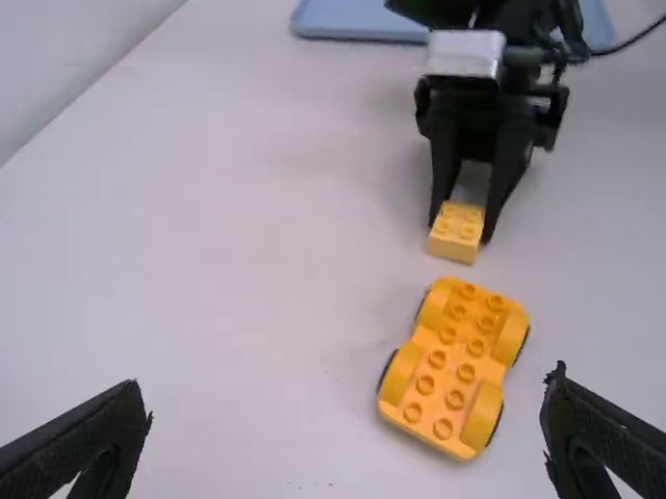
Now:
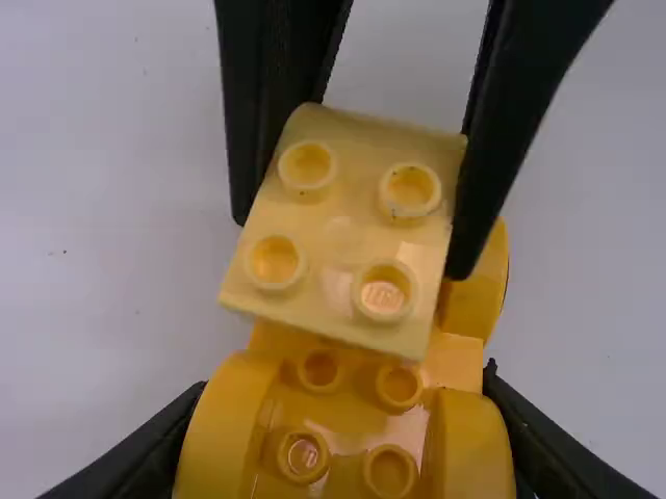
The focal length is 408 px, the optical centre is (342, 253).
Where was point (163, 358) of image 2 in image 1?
[356, 302]
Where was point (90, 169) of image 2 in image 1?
[313, 224]
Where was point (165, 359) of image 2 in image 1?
[357, 302]
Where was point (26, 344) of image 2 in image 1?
[302, 293]
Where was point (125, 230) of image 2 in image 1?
[333, 251]
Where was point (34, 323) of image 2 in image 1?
[303, 286]
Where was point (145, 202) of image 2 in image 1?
[340, 239]
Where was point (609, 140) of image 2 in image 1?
[571, 219]
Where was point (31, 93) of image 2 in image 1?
[279, 186]
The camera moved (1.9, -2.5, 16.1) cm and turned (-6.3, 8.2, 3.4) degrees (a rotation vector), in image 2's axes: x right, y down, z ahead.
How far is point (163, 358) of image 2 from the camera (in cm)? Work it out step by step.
Match in image 1: (356, 302)
Lens distortion: small
With the camera's turn undone = (356, 302) rotated by (6.3, -8.2, -3.4) degrees = (299, 258)
Shift in x = 299 - 163 = 136 px
Pixels from centre = 299 - 342 = -43 px
Depth = (focal length · move right - pixels from centre · move ahead) / shift = (408 · 1.9 - (-43) · 16.1) / 136 = (775.2 - (-692.3)) / 136 = 1467.5 / 136 = 10.8 cm
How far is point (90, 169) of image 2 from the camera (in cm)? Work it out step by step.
Match in image 1: (313, 224)
Lens distortion: small
With the camera's turn undone = (313, 224) rotated by (6.3, -8.2, -3.4) degrees = (249, 181)
Shift in x = 249 - 90 = 159 px
Pixels from centre = 249 - 342 = -93 px
Depth = (focal length · move right - pixels from centre · move ahead) / shift = (408 · 1.9 - (-93) · 16.1) / 159 = (775.2 - (-1497.3)) / 159 = 2272.5 / 159 = 14.3 cm
